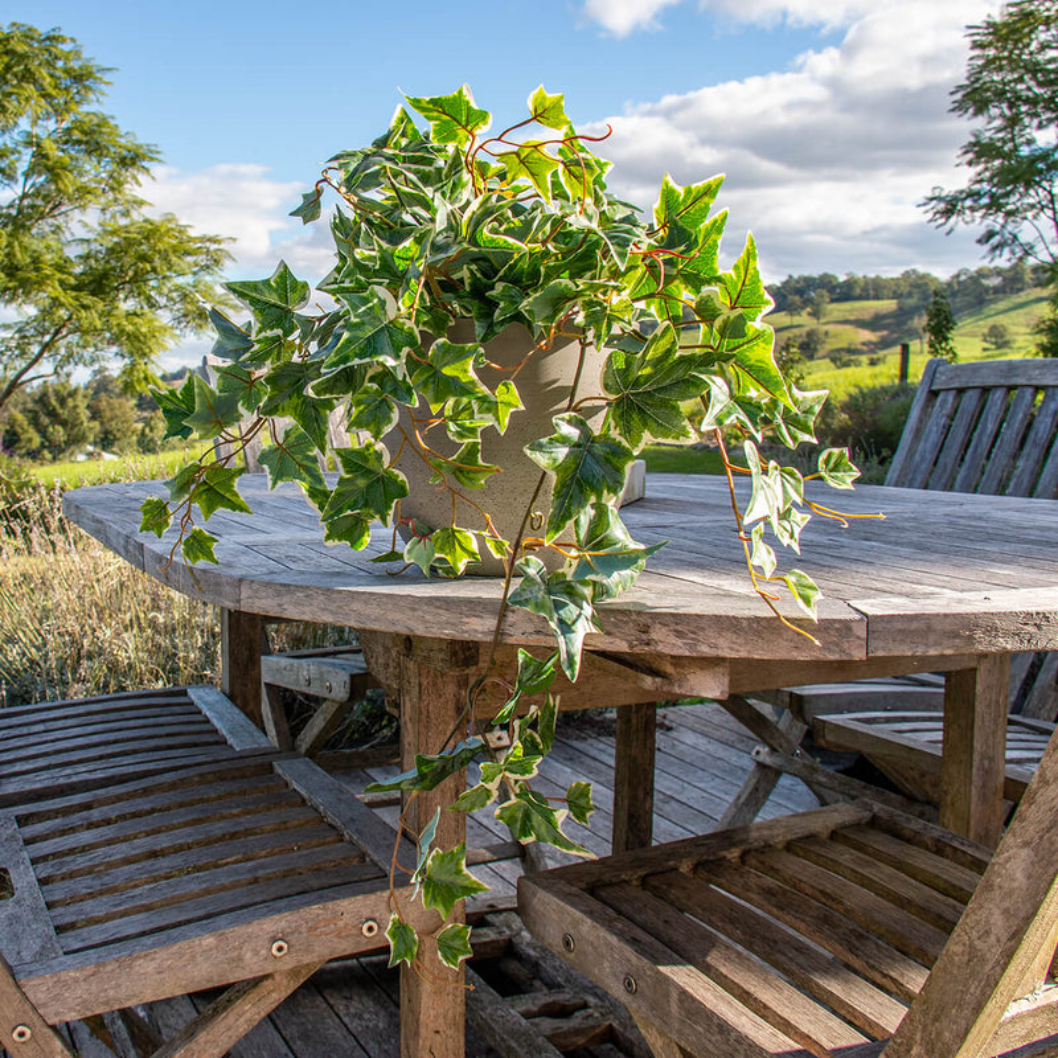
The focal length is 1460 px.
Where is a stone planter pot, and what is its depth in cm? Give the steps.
Position in the image: (503, 447)
Opposite edges: (450, 524), (564, 339)
Size in pixels = sqrt((564 - 450)^2 + (524 - 339)^2) = 217 px
Actual size ≈ 19.8 cm
Distance = focal length * actual size / size in pixels = 1460 * 19.8 / 217 = 133.2 cm
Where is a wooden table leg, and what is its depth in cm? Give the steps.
Position in the image: (975, 749)
Opposite edges: (970, 837), (980, 657)
Size in pixels = sqrt((980 - 970)^2 + (837 - 657)^2) = 180 px
Actual size ≈ 23.2 cm
Distance = focal length * actual size / size in pixels = 1460 * 23.2 / 180 = 188.2 cm
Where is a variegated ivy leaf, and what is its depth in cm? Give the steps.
Position in the image: (578, 467)
Opposite edges: (552, 540), (586, 422)
Size in pixels = sqrt((586 - 552)^2 + (540 - 422)^2) = 123 px
Actual size ≈ 9.7 cm
Distance = focal length * actual size / size in pixels = 1460 * 9.7 / 123 = 115.1 cm
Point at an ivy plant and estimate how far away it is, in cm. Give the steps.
Position in the image: (407, 357)
Opposite edges: (467, 93), (467, 952)
Size in pixels = 952 - 93 = 859 px
Actual size ≈ 73.2 cm
Distance = focal length * actual size / size in pixels = 1460 * 73.2 / 859 = 124.4 cm
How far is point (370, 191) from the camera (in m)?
1.322
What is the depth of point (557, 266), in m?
1.244
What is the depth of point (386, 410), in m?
1.194
